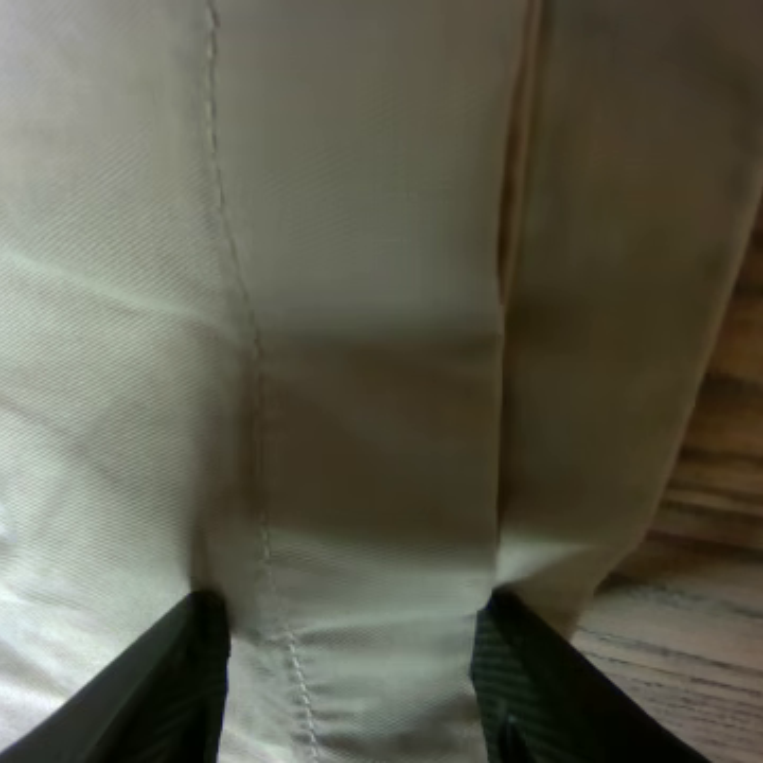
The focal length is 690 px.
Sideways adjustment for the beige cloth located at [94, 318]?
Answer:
left: 31 millimeters
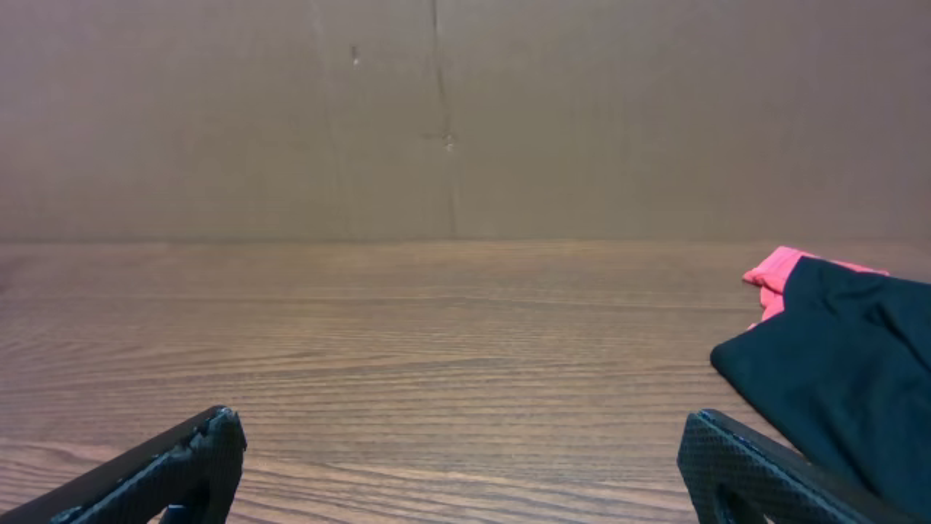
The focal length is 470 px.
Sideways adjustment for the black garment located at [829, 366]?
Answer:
right: 267 millimeters
